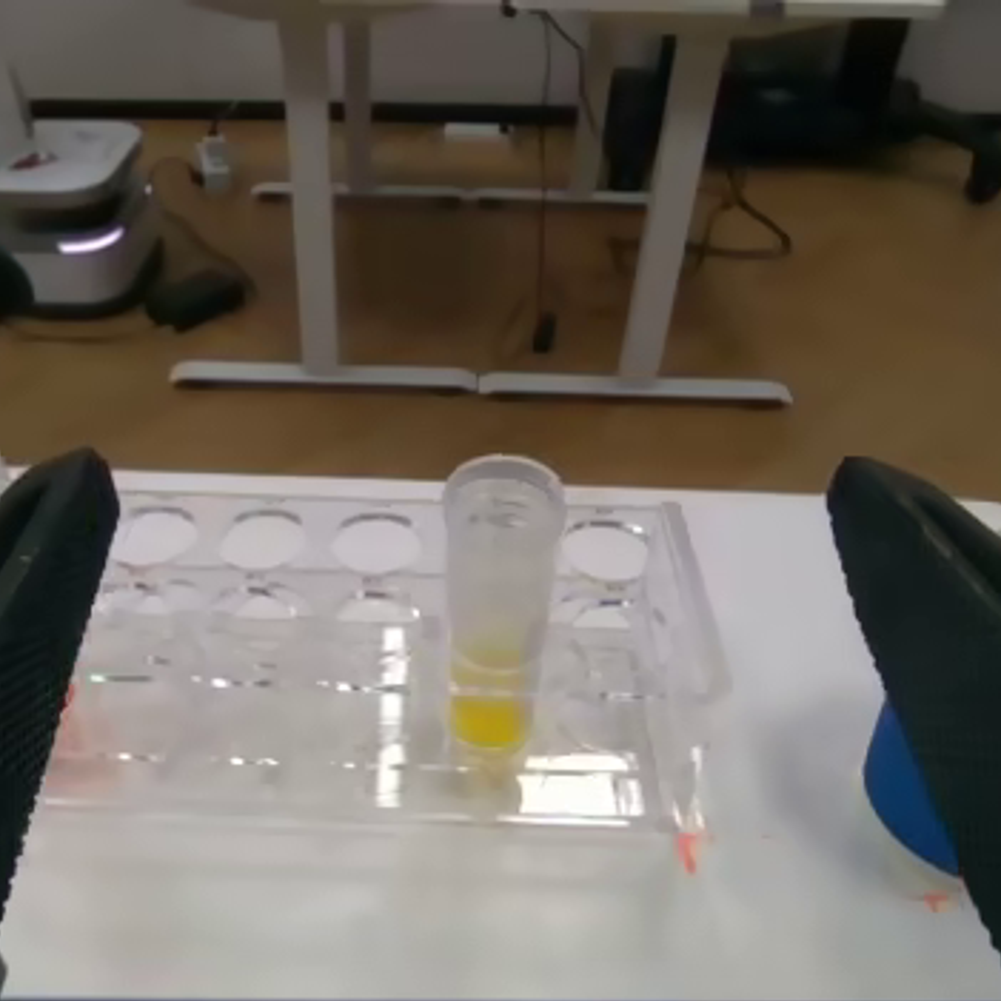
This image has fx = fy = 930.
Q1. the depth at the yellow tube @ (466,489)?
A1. 23.4 cm

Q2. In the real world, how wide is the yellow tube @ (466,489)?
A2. 2.6 cm

